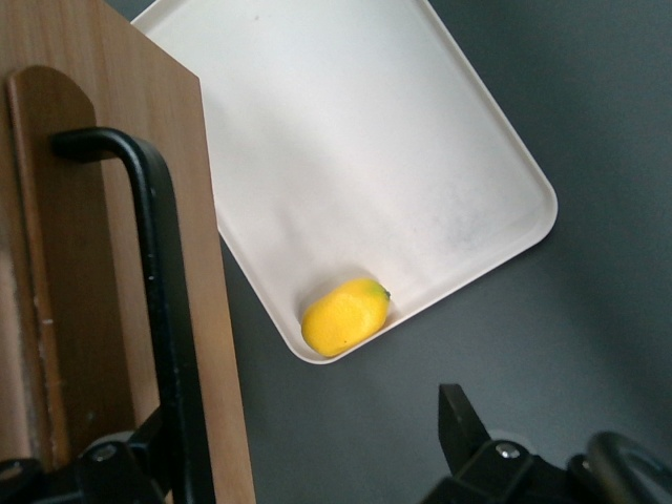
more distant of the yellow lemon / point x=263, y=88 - point x=263, y=88
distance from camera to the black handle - 4.5 in
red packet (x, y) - not in frame
